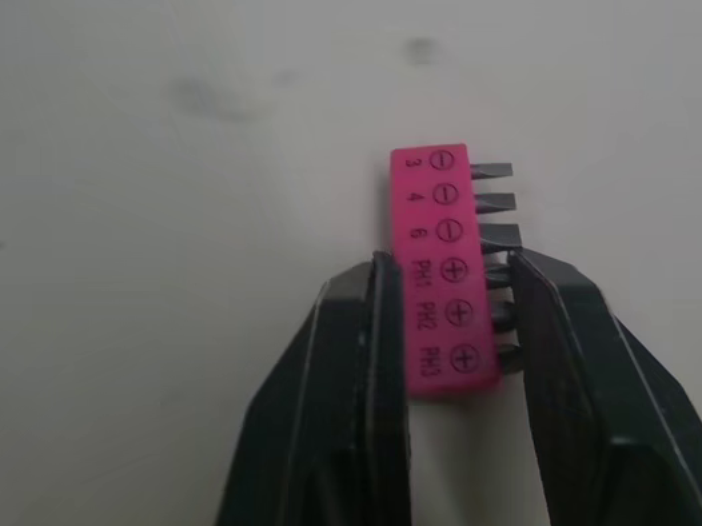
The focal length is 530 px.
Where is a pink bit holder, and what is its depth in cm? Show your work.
Position in the image: (438, 206)
Edges: (428, 145), (455, 394)
Size in pixels = √((455 − 428)² + (394 − 145)²) = 250 px
Actual size ≈ 4.8 cm
Distance = focal length × actual size ÷ size in pixels = 530 × 4.8 ÷ 250 = 10.2 cm
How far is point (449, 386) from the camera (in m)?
0.089
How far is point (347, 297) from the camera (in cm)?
7.3
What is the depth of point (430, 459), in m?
0.097
